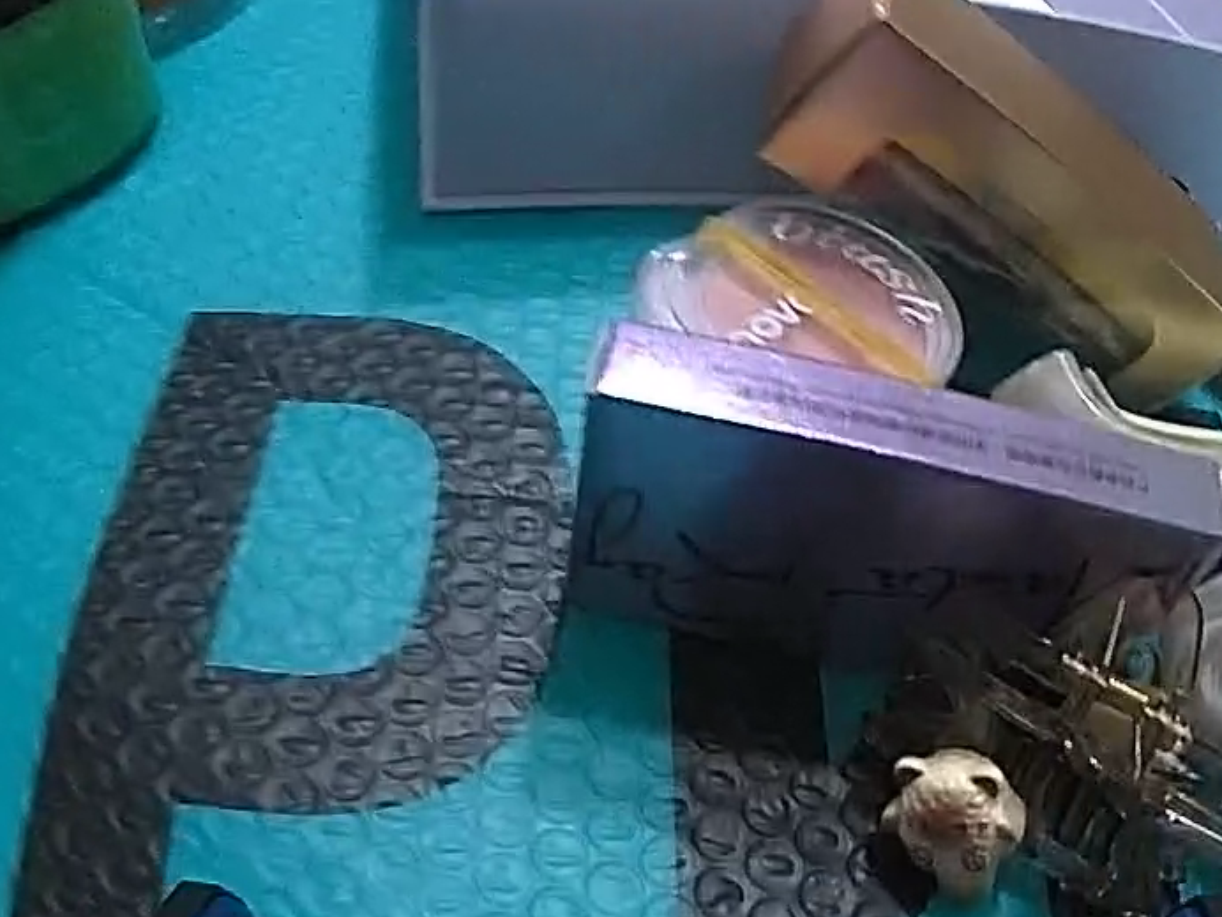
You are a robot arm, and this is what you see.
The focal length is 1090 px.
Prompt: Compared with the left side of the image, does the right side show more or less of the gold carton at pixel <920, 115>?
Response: more

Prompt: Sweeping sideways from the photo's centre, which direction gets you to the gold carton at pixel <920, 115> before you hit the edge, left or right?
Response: right

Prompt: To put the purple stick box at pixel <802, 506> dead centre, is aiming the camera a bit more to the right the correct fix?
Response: yes

